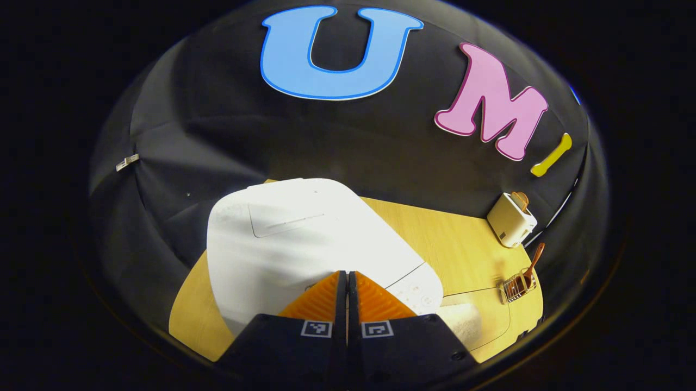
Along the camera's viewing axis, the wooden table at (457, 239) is 48.2cm out.
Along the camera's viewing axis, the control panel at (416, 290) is 14.3cm out.
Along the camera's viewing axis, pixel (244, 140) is 39.7cm out.
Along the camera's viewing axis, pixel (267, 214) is 20.5cm out.
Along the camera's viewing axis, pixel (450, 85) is 23.8cm out.
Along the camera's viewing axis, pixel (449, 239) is 48.0cm out.
